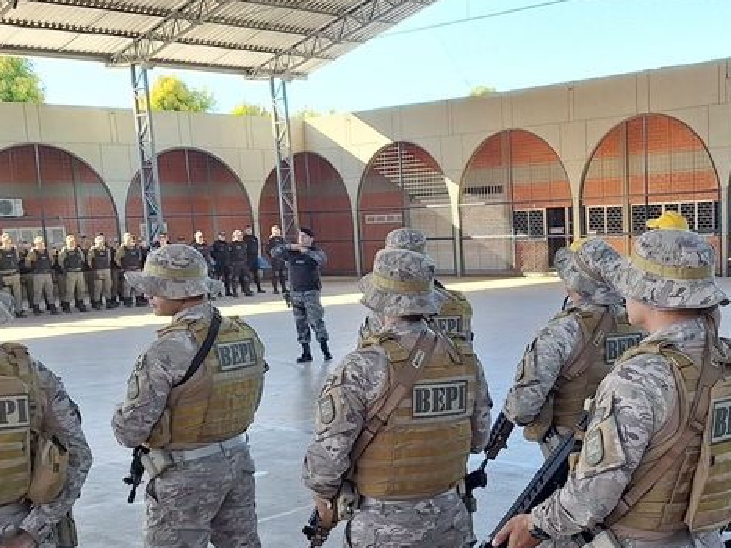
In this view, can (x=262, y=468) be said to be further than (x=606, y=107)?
No

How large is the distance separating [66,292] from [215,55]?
775 cm

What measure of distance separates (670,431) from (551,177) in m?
28.1

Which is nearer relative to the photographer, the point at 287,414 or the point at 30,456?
the point at 30,456

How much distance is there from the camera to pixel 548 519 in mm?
2426

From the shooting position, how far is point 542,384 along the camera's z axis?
13.1 ft

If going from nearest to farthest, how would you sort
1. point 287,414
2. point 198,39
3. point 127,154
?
point 287,414, point 198,39, point 127,154

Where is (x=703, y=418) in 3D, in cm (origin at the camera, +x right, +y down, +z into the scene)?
(81, 35, 232)

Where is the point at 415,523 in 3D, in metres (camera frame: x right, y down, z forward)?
(0.15, 0.76, 3.01)

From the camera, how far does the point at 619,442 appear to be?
2317mm

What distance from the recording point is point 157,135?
31347 millimetres

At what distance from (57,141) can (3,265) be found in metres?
8.23

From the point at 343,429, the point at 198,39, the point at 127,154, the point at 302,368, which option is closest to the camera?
the point at 343,429

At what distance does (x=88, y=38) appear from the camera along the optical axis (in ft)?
82.3

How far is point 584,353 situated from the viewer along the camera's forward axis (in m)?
4.06

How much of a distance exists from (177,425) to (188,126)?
29.0 m

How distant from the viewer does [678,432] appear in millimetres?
2315

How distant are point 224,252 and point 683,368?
924 inches

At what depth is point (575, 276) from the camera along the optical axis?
415 centimetres

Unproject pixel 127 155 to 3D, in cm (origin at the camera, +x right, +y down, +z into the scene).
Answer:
(-660, -324, 3060)

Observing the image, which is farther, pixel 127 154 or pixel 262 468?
pixel 127 154

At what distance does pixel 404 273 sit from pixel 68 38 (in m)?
23.4

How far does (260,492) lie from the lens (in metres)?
7.31
